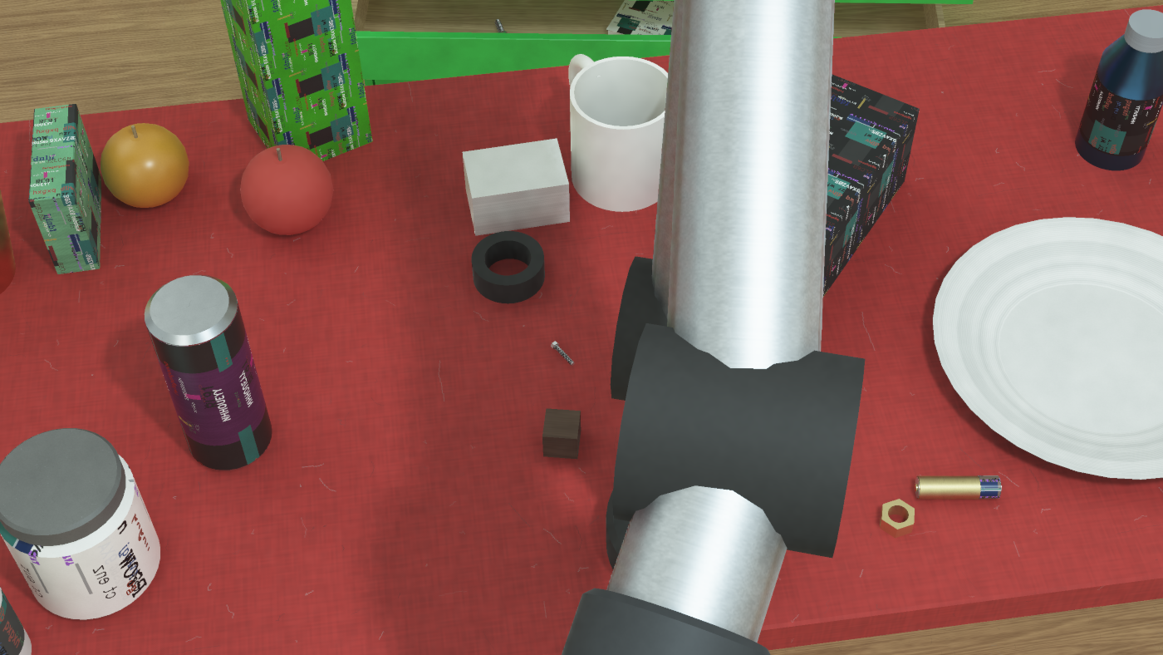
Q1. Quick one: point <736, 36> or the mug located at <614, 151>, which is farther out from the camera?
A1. The more distant is the mug located at <614, 151>.

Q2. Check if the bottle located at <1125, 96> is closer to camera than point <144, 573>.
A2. nope

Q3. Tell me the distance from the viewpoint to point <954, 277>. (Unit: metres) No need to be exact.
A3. Roughly 1.08 m from the viewpoint.

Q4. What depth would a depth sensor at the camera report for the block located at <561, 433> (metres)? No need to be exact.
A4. About 1.00 m from the camera.

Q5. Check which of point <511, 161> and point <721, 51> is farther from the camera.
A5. That's point <511, 161>.

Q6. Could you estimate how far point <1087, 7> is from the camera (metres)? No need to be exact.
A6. 2.39 m or so.

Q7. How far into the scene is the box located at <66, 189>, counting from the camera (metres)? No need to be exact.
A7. It's 1.06 m away.

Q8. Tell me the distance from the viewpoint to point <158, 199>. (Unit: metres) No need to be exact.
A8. About 1.13 m.

